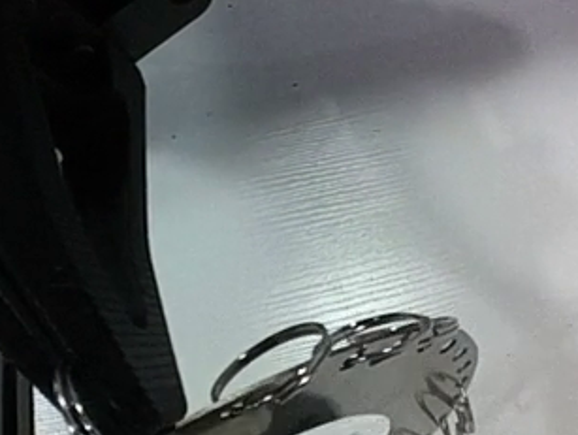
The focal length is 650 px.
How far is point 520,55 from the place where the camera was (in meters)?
0.479

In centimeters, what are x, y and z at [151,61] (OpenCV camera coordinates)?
(-11.4, -13.0, 51.7)

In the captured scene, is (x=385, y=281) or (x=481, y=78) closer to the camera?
(x=385, y=281)

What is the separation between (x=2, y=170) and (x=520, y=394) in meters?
0.314

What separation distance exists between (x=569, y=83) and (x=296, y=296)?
27.0cm

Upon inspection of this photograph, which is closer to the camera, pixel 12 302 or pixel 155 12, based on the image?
pixel 12 302

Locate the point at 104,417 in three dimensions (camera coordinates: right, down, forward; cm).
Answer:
(-2.6, 2.8, 8.5)

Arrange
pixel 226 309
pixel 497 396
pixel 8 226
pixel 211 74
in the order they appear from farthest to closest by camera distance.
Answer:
pixel 211 74 → pixel 226 309 → pixel 497 396 → pixel 8 226

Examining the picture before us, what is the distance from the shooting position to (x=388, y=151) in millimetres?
434

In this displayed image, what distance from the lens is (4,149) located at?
8.0cm

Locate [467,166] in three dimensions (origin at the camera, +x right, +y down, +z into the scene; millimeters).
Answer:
(120, -34, 421)

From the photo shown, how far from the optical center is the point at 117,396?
85 millimetres

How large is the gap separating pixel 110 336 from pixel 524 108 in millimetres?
423

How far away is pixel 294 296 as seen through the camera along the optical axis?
0.377 m

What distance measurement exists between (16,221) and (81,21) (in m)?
0.047

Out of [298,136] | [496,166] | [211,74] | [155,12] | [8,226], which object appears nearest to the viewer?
[8,226]

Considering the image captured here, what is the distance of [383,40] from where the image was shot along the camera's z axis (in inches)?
19.77

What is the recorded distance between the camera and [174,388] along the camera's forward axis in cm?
9.4

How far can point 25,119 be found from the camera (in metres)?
0.080

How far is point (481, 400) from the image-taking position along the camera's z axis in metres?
0.328

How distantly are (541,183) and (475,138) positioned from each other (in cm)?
5.7

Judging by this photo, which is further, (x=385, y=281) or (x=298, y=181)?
(x=298, y=181)
